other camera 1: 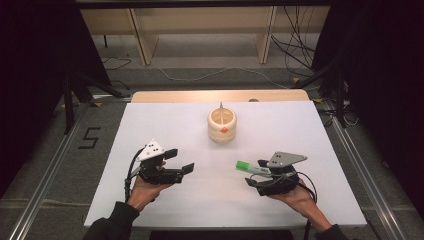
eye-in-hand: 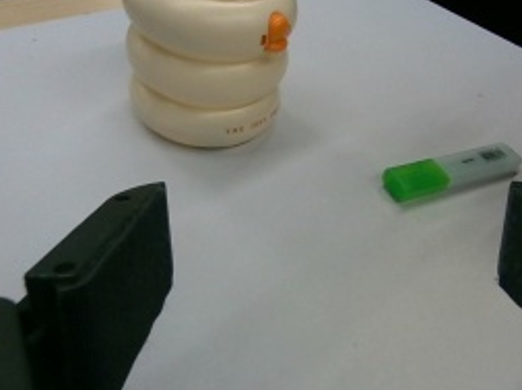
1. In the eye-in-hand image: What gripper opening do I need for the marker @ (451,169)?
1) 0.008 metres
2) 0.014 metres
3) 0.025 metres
3)
